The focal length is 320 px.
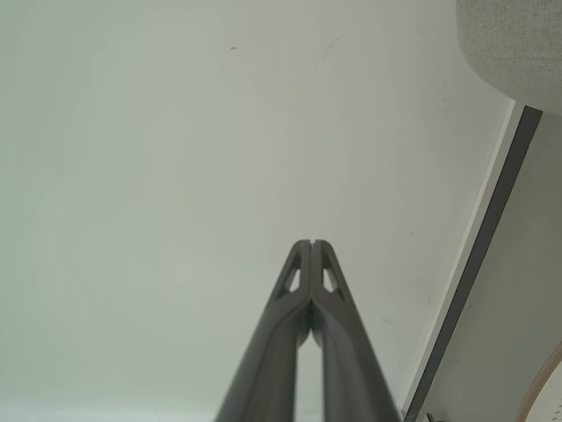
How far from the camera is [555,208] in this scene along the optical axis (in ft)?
1.772

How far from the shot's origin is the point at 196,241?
0.733 meters

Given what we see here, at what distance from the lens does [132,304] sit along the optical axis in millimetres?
813

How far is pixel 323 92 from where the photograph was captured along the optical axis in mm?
591

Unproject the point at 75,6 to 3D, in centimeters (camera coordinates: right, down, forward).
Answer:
(-32.2, -32.1, 54.3)

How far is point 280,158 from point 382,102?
0.726 ft

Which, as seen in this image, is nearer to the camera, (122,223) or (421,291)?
(122,223)

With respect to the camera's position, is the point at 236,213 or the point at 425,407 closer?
the point at 236,213

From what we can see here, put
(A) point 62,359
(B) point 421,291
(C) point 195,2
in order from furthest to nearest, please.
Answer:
(A) point 62,359 > (B) point 421,291 > (C) point 195,2

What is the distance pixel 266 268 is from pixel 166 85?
16.71 inches

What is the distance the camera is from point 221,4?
53.8cm

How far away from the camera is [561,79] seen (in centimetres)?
21.0

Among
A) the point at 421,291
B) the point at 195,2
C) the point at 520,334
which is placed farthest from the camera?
the point at 421,291

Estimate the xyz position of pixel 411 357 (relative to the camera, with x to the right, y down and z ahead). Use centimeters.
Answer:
(38.9, 43.8, 90.0)

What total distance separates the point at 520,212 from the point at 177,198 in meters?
0.721

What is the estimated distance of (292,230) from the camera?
2.353ft

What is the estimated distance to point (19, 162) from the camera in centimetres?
65.6

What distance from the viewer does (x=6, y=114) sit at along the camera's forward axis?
61.8 centimetres

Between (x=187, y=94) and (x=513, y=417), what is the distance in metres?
0.905

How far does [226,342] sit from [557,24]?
35.00 inches

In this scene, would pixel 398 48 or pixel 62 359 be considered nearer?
pixel 398 48

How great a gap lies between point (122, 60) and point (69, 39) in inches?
3.36

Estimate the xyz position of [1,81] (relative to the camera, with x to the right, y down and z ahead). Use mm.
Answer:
(-477, -220, 593)
